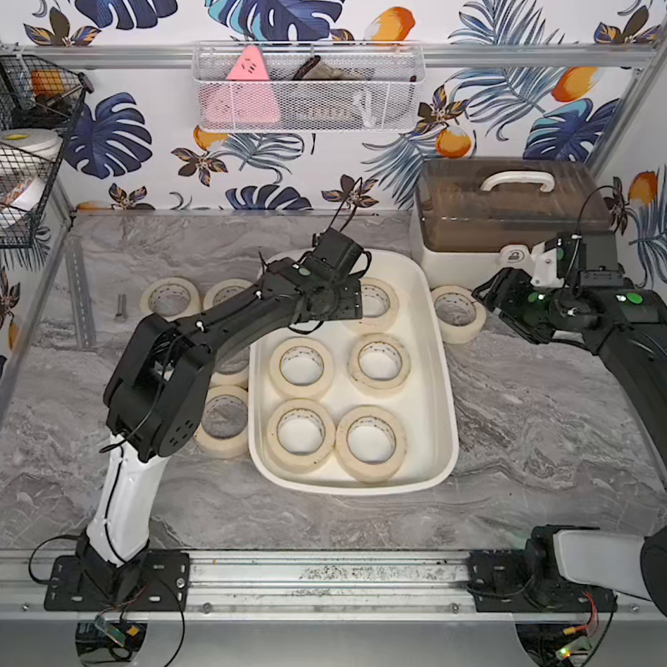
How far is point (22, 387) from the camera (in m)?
0.972
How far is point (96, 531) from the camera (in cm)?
63.5
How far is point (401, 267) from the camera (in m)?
1.026
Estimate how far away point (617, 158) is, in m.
1.114
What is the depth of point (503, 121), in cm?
108.0
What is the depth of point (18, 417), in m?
0.923
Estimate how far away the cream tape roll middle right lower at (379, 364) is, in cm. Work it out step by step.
Real size ≈ 11.0 cm
Edges: (357, 342), (401, 387)
Size in pixels = √((401 - 357)² + (387 - 342)²) = 63 px
Focal length ≈ 530 px
Distance = focal length · real size / size in pixels = 530 · 11.0 / 63 = 92.5 cm
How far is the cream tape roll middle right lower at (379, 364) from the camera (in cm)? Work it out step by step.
Real size ≈ 12.0 cm
Edges: (357, 387), (401, 342)
Size in pixels = √((401 - 357)² + (387 - 342)²) = 63 px
Distance = focal length · real size / size in pixels = 530 · 12.0 / 63 = 101.0 cm
